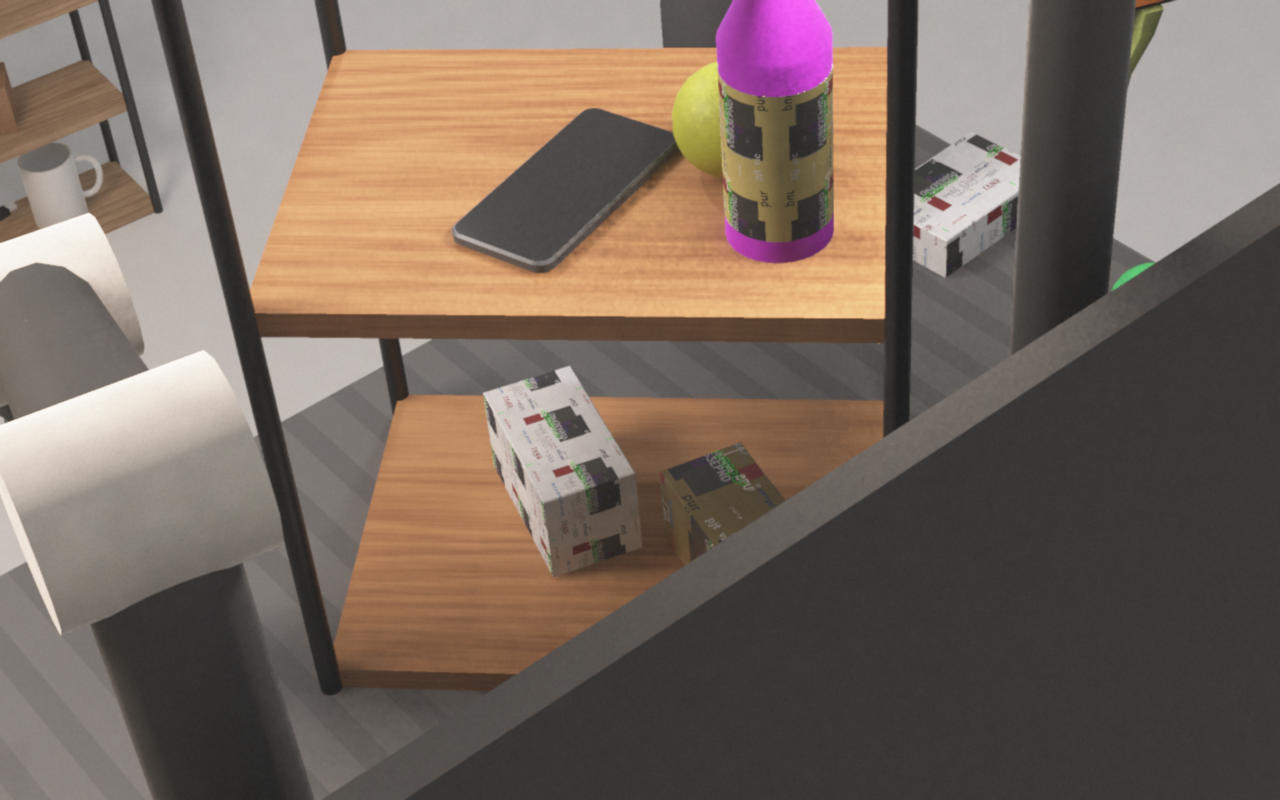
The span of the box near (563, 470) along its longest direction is 0.14m.
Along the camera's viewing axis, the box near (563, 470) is 1.45m out.
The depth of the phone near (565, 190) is 1.28m.
